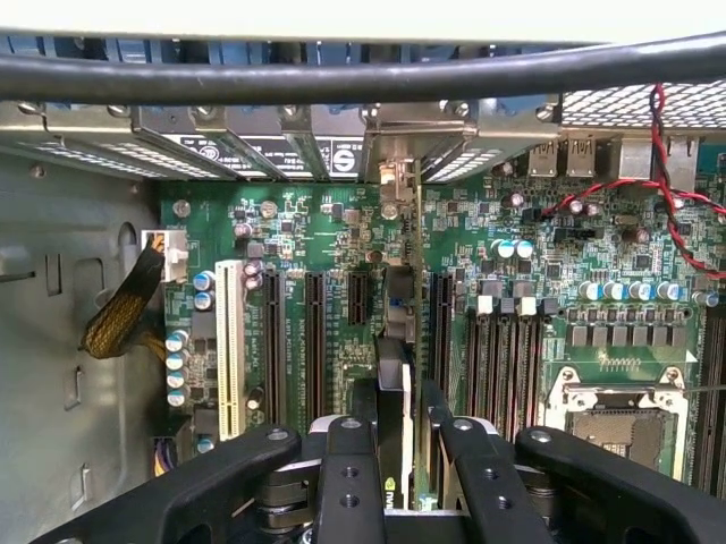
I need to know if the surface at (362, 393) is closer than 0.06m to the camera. no
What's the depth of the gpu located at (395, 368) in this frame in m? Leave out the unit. 0.145
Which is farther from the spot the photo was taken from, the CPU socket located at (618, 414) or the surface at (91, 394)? CPU socket located at (618, 414)
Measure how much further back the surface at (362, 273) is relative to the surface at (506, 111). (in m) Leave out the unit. 0.110
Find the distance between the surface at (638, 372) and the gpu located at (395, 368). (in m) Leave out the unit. 0.157
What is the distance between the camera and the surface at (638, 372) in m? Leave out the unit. 0.228
